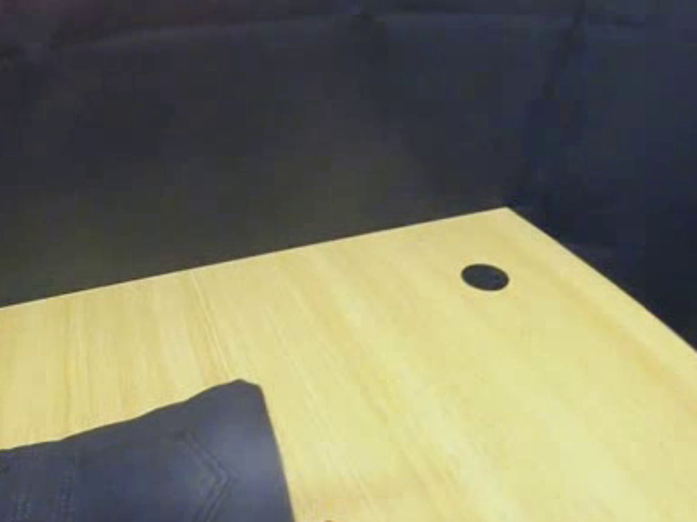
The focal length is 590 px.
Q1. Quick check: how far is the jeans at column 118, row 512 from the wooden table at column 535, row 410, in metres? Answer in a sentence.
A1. The 3D distance between the jeans at column 118, row 512 and the wooden table at column 535, row 410 comes to 0.329m.

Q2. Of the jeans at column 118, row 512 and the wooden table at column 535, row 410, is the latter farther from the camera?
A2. yes

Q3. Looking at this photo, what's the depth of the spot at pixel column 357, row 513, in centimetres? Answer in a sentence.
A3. The estimated depth of the spot at pixel column 357, row 513 from the camera is 34.8cm.

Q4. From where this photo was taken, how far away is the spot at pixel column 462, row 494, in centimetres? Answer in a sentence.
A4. The range from the camera to the spot at pixel column 462, row 494 is 36.4cm.

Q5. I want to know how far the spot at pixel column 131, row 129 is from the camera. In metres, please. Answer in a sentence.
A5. From where the picture was taken, the spot at pixel column 131, row 129 is about 0.500m away.

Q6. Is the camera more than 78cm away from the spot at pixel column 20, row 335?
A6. no

